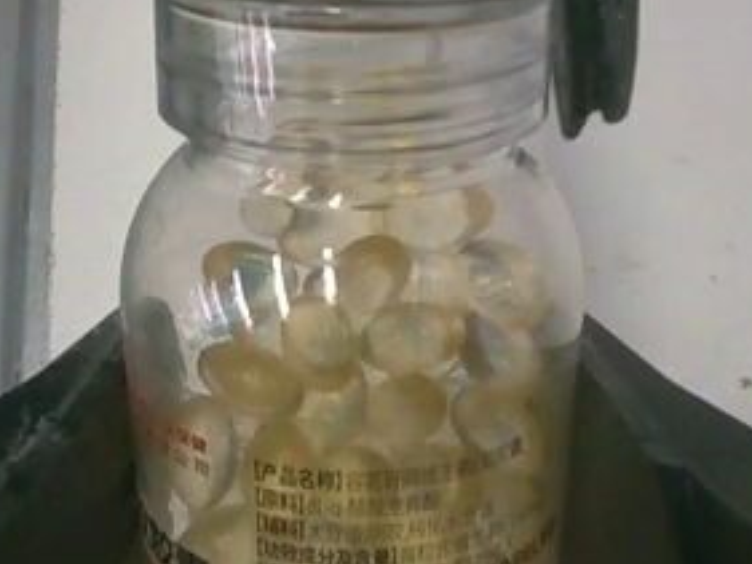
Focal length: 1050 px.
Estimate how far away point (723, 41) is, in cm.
37.2
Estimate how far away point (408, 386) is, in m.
0.10
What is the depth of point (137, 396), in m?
0.11
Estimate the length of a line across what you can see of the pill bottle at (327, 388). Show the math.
Physical size ≈ 4.6 cm
Edge pixels: (129, 388), (571, 388)
Size in the image = 571 − 129 = 442 px
